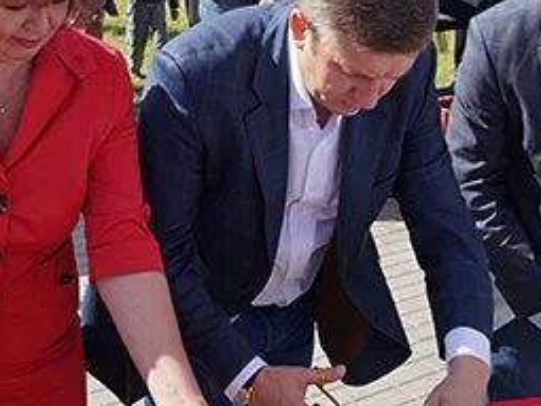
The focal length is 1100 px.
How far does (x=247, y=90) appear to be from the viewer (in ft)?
7.24

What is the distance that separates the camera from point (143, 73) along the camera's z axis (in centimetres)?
918

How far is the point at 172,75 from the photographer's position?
7.21ft

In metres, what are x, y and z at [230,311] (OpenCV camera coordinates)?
(-0.09, 0.24, 2.48)

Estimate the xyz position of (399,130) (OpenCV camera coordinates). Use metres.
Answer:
(0.27, -0.15, 2.36)

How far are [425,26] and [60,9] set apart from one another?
64 centimetres

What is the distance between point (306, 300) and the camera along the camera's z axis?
262cm

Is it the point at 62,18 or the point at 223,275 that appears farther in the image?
the point at 223,275

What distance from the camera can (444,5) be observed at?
7.80 meters

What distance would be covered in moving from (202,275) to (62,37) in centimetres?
63

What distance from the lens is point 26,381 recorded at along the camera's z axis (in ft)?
7.01

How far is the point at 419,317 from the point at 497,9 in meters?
2.74

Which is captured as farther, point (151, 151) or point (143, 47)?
point (143, 47)

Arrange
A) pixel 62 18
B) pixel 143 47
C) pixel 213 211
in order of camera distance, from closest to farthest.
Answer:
pixel 62 18 < pixel 213 211 < pixel 143 47

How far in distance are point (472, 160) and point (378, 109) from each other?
51cm

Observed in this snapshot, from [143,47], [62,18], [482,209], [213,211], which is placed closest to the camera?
[62,18]

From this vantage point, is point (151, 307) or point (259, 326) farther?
point (259, 326)

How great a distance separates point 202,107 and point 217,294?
47 cm

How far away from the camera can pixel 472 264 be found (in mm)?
2469

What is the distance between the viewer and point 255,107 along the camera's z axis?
2205 millimetres

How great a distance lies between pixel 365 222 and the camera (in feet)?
7.78

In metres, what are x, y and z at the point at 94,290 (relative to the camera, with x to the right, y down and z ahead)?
(-0.36, 0.18, 2.26)

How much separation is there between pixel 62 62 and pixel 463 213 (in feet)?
3.23
